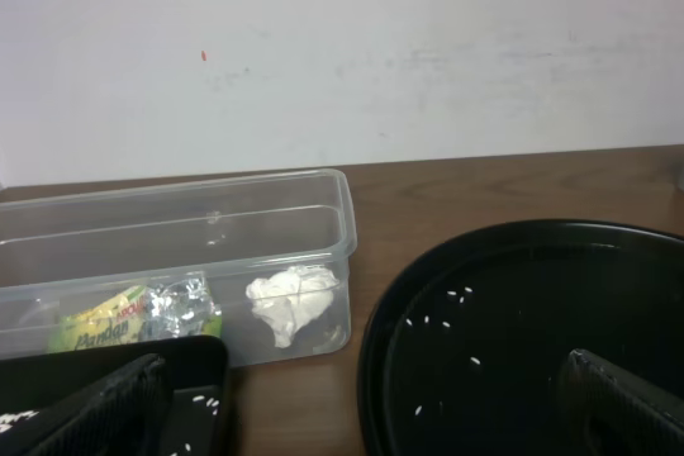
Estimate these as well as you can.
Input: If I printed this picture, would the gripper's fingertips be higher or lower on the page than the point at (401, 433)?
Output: higher
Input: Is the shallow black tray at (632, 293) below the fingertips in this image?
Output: no
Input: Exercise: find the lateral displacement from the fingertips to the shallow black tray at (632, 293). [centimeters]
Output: 22.3 to the right
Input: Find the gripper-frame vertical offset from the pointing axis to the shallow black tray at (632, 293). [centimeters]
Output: 12.7 down
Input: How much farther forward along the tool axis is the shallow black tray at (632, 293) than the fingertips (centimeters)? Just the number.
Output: 21.3
